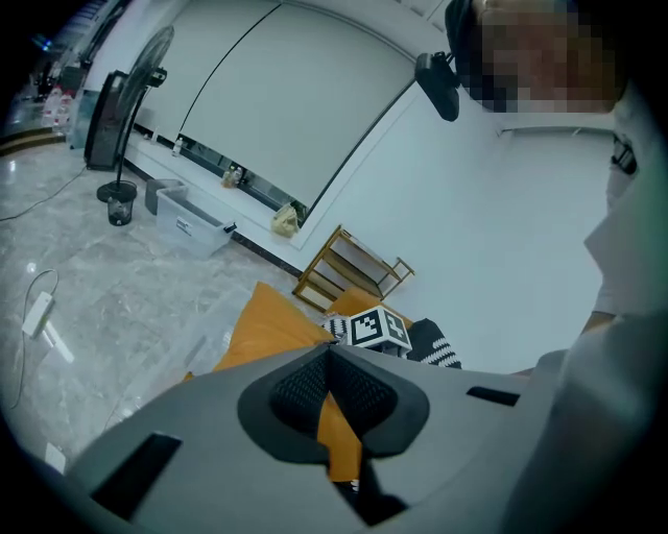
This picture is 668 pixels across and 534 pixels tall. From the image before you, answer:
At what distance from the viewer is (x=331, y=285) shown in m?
1.55

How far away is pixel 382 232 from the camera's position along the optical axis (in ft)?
4.52

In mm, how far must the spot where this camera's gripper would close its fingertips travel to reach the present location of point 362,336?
136

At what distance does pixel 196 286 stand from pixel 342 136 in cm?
159.4

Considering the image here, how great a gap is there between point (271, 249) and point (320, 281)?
0.56 m

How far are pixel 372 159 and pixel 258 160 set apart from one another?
100.7 centimetres

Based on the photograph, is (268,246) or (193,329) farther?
(268,246)

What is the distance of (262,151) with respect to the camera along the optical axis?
117.4 centimetres

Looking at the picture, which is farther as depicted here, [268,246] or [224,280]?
[268,246]

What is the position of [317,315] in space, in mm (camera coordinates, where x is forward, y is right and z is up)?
(1310, -125, -428)

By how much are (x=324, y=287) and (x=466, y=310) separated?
1201 millimetres

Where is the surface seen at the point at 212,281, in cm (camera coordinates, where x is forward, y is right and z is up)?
(90.8, -80.6, -10.4)

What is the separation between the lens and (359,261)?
150.8cm

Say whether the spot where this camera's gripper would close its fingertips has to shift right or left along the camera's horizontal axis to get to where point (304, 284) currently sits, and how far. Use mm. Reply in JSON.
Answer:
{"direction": "left", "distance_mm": 241}

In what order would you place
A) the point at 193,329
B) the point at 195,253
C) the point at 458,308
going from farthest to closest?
the point at 195,253
the point at 458,308
the point at 193,329

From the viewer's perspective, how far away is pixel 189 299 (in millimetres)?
705

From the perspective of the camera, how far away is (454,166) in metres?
1.09

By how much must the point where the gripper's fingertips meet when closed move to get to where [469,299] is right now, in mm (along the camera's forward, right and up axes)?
(716, 882, -170)

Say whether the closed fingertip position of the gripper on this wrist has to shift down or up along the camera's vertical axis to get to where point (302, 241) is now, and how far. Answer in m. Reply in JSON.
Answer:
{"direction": "up", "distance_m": 0.274}

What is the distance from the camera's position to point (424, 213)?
1.29 metres

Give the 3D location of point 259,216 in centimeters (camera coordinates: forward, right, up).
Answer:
(132.9, -66.6, 45.0)

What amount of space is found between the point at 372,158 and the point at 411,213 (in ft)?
1.94

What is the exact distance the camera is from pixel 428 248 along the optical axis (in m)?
1.36

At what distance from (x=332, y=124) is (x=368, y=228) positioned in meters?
0.98

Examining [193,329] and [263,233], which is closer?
[193,329]

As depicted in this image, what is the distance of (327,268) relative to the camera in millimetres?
1530

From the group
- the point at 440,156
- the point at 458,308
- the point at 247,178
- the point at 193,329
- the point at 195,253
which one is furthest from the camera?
the point at 247,178
